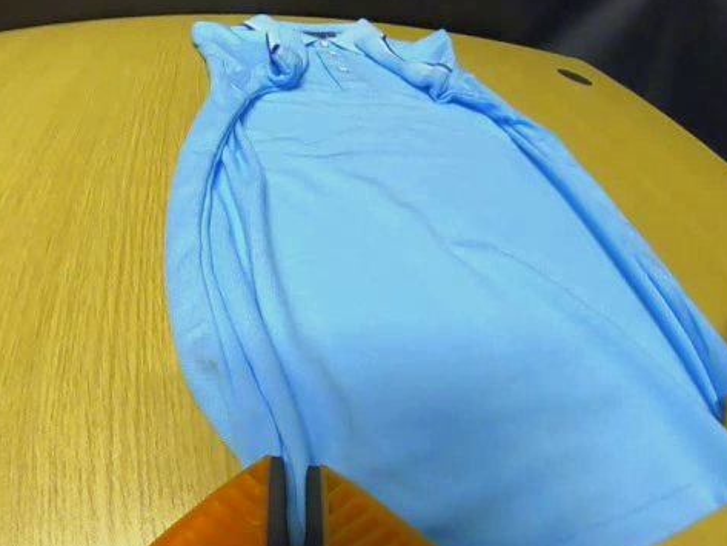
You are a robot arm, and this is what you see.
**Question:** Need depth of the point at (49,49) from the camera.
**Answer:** 38.3 cm

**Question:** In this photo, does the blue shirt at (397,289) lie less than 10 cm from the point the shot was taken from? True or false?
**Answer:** False

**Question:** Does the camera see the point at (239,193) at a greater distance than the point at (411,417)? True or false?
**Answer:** True

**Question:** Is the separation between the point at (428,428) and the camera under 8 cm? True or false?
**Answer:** False

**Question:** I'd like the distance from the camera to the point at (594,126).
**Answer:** 43.6 cm

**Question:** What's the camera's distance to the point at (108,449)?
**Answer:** 13.3 cm

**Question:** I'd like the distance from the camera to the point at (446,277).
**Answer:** 22.0 cm

